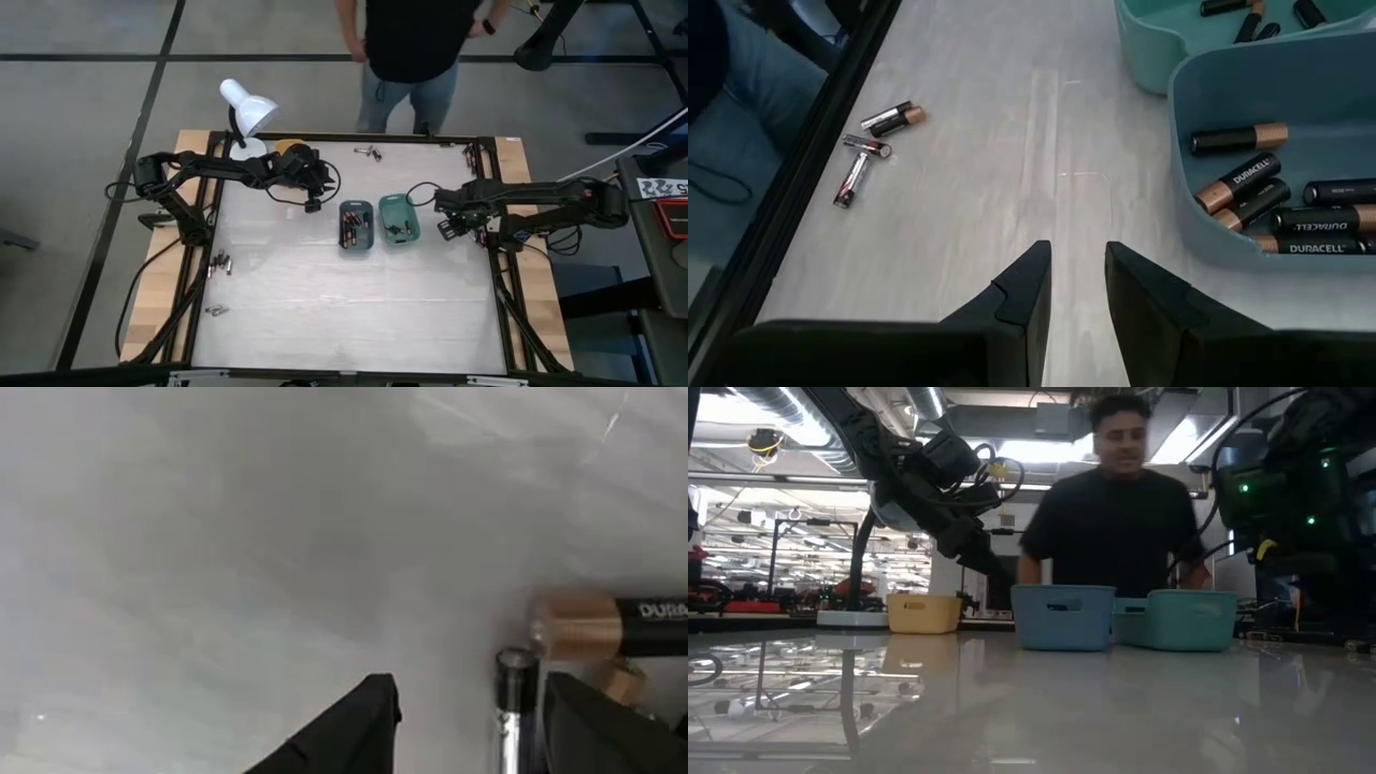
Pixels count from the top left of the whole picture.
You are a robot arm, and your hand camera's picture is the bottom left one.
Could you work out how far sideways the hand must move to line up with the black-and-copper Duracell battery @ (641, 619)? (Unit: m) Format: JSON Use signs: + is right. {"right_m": 0.040}
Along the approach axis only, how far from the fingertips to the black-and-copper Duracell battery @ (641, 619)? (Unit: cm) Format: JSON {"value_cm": 2.2}
